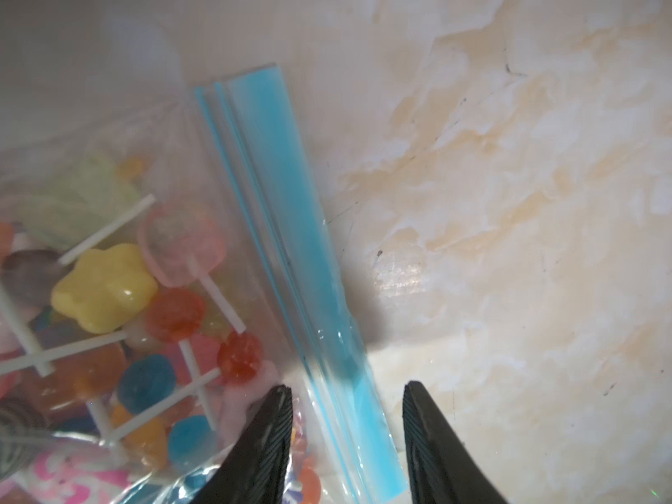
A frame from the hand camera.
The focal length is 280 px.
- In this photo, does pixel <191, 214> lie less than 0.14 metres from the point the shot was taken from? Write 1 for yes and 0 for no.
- 1
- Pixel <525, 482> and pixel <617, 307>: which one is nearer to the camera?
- Pixel <617, 307>
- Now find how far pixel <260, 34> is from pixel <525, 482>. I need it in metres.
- 0.230 metres
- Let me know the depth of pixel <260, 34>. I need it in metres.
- 0.074 metres
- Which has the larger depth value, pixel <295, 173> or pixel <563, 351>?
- Pixel <563, 351>
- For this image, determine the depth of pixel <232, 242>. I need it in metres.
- 0.091 metres
